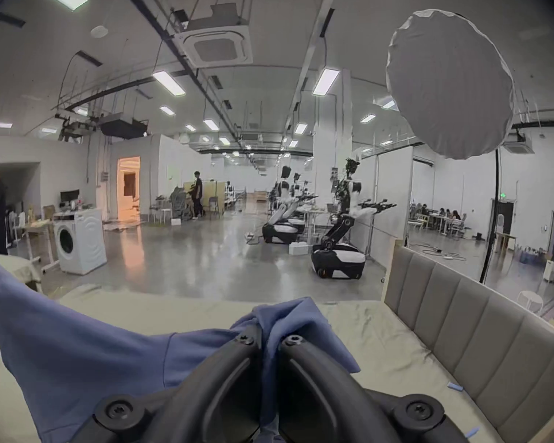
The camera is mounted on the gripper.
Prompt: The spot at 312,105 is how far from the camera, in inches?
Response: Approx. 261.6in.

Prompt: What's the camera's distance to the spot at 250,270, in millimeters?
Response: Approx. 2760mm.

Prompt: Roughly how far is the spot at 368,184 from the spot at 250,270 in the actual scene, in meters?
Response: Approx. 2.553m.

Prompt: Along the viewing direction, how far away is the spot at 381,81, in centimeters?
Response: Approx. 553.0cm.

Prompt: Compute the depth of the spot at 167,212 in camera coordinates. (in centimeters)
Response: Approx. 622.3cm.

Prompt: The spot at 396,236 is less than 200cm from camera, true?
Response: No.

